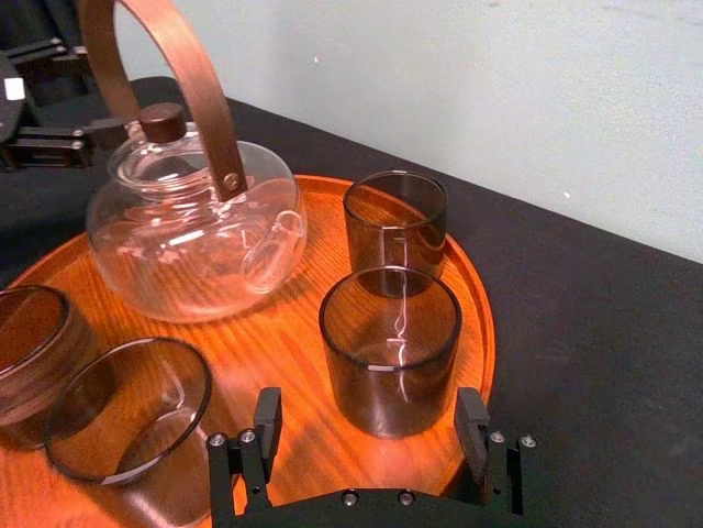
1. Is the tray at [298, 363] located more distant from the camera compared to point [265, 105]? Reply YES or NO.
NO
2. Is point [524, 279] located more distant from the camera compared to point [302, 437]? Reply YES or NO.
YES
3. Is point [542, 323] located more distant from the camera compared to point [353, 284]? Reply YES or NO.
YES
